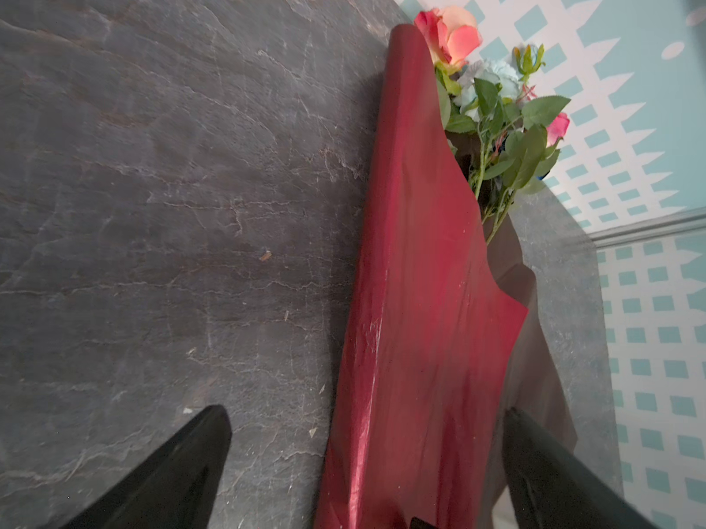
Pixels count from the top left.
measured depth of point (570, 115) - 45.9 cm
depth of point (669, 118) - 42.9 cm
depth to point (39, 289) - 13.6 cm
point (296, 462) vs point (106, 410) closest - point (106, 410)
point (136, 425) camera depth - 14.7 cm
sensor-to-point (50, 48) distance - 15.0 cm
